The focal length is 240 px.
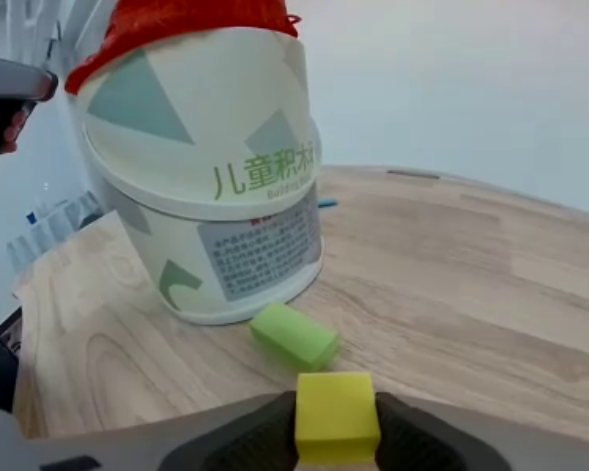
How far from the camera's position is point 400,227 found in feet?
0.938

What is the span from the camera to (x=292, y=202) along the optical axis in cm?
17.0

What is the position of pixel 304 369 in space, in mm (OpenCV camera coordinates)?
(4, 83, 134)

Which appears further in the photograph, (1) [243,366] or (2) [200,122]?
(1) [243,366]

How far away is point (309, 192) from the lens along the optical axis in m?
0.189

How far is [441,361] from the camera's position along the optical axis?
0.121 meters

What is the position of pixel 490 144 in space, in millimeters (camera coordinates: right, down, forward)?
(477, -253, 472)

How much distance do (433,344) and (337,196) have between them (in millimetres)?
317

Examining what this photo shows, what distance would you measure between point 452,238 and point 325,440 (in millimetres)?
259

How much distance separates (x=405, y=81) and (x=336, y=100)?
23.3 centimetres

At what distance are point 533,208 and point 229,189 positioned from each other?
0.474 meters

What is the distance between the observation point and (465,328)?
13.8 centimetres

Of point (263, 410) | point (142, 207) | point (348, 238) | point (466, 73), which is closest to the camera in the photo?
point (263, 410)

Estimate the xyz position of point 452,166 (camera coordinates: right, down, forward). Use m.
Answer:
(0.420, -0.205, 0.561)

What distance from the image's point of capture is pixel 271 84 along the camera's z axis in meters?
0.136

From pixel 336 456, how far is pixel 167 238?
0.516 feet

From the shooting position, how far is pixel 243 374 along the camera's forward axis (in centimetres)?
14.5

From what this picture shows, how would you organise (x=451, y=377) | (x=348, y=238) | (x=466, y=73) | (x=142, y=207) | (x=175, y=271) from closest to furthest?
(x=451, y=377), (x=142, y=207), (x=175, y=271), (x=348, y=238), (x=466, y=73)

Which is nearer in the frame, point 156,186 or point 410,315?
point 156,186

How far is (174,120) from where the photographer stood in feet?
0.394

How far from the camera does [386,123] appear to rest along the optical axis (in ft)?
2.134

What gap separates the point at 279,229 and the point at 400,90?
2.107 ft

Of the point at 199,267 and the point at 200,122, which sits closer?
the point at 200,122
